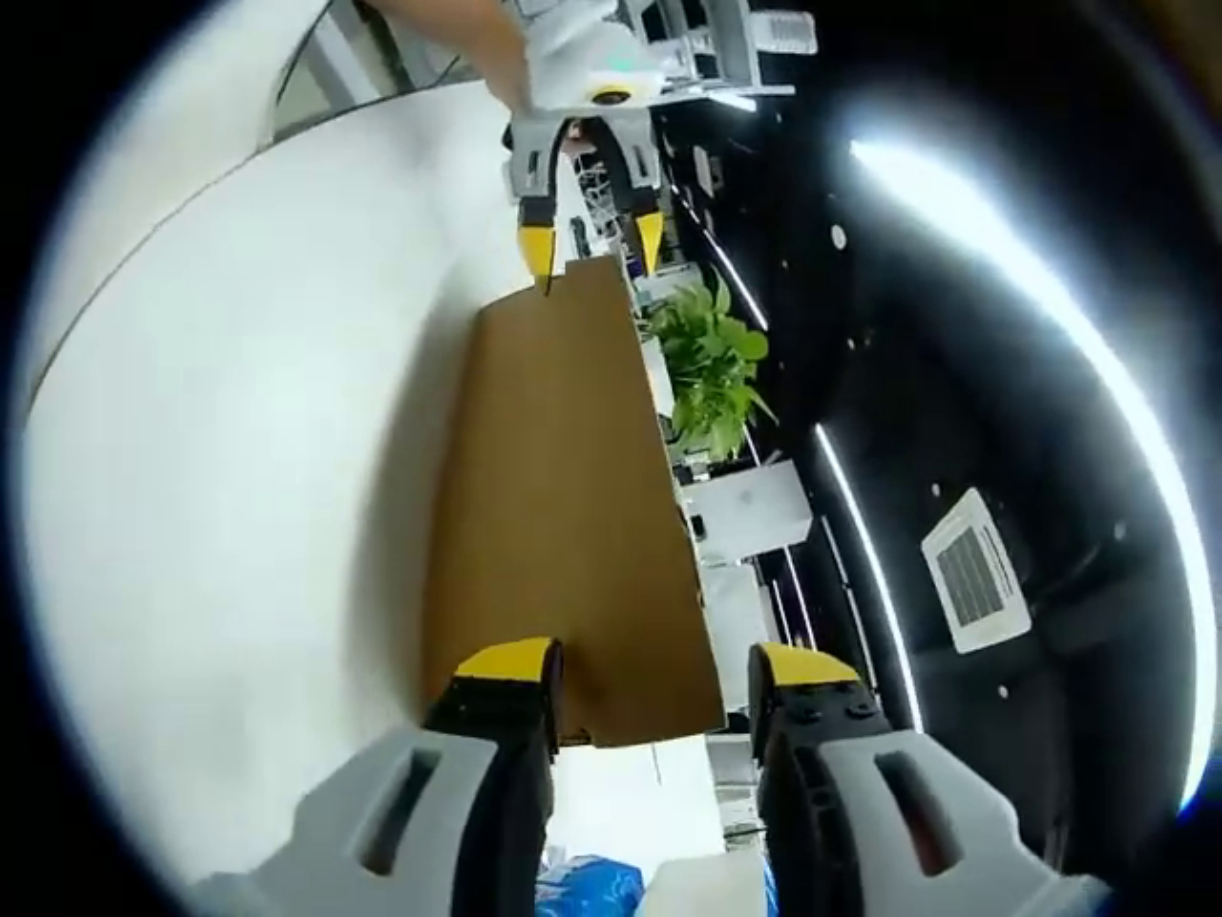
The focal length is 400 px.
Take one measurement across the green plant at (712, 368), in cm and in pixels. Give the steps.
Physical span: about 38.2 cm
Edge pixels: (693, 283), (733, 457)
Span in pixels = sqrt((733 - 693)^2 + (457 - 283)^2) = 179 px
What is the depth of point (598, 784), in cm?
24.0
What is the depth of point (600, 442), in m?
0.167
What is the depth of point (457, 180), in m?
0.249
